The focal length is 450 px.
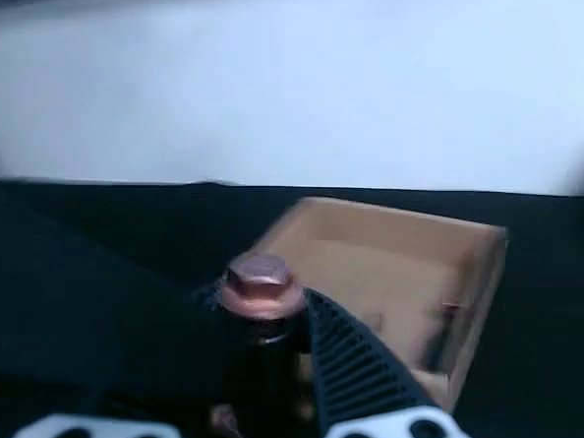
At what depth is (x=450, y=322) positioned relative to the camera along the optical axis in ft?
0.99

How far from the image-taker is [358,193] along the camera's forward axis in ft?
1.56

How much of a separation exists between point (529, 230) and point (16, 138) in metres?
0.60

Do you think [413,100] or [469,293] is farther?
[413,100]

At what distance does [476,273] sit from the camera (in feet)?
1.10

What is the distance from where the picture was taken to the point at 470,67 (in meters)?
0.39

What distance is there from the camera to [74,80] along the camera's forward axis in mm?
505

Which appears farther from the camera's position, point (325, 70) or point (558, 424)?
point (325, 70)

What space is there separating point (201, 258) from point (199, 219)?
0.07 meters

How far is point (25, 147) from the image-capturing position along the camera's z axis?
57.6 centimetres

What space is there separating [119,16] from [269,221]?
260 mm

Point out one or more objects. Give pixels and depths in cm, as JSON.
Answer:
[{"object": "black sleeve", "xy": [262, 381], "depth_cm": 11.2}]

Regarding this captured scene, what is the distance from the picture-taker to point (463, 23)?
0.38 meters

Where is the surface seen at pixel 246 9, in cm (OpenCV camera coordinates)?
(-4.3, -19.6, 41.7)

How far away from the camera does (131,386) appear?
0.07 m

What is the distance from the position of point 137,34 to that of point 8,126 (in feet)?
0.79

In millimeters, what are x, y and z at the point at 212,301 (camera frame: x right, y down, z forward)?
(-20, 21, 115)
